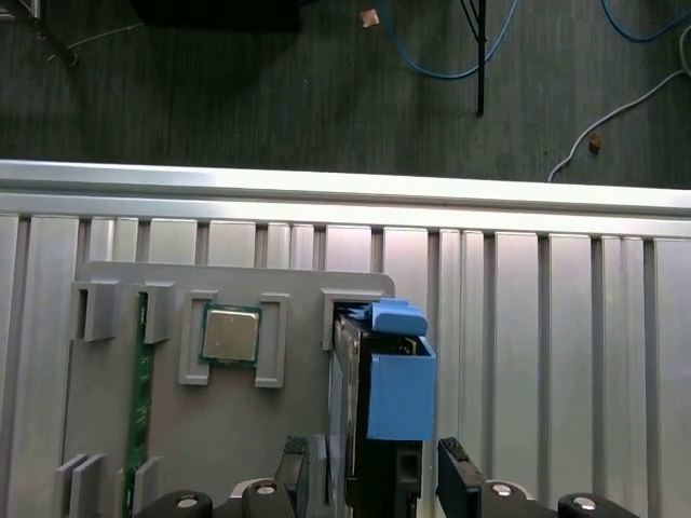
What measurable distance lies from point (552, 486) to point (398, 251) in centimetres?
19.2

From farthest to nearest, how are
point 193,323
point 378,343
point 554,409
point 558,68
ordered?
point 558,68
point 554,409
point 193,323
point 378,343

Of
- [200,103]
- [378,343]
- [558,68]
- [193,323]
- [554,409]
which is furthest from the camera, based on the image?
[558,68]

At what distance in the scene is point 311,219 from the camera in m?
0.292

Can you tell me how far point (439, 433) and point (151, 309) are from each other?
20.1cm

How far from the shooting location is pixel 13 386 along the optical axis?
0.271m

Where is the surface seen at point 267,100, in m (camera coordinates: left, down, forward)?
(0.206, -0.428, 1.116)

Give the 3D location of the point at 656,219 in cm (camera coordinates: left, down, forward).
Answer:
(-23.3, -3.3, 31.7)

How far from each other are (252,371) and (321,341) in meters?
0.048

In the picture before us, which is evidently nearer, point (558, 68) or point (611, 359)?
point (611, 359)

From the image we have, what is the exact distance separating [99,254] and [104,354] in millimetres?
66

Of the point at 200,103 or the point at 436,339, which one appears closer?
the point at 436,339

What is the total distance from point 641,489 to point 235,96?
3.690 ft

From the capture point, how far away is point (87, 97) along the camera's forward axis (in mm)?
1093

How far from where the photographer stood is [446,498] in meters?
0.125

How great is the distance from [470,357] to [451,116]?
39.26 inches

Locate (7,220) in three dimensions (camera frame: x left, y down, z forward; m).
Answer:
(0.225, -0.029, 0.280)

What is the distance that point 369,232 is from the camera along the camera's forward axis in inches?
11.58

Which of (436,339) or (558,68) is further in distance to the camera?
(558,68)

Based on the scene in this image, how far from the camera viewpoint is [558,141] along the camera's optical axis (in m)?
1.170

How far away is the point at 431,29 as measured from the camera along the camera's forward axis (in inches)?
45.95

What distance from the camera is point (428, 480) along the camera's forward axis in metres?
0.285

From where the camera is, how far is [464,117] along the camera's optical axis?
3.785 feet
